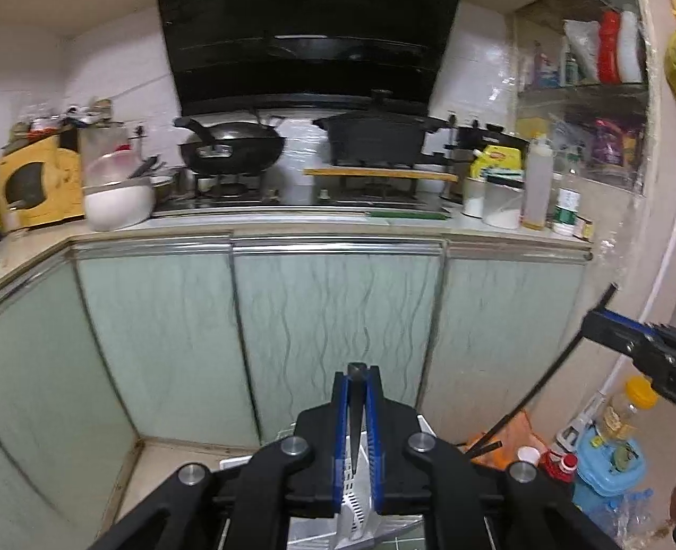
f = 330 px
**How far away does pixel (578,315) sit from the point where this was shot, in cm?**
72 cm.

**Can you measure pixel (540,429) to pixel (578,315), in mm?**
410 mm.

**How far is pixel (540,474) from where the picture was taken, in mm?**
55 mm.

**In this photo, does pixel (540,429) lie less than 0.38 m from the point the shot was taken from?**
No.

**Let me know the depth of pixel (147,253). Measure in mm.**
643 mm.

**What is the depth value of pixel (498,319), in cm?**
73 cm.

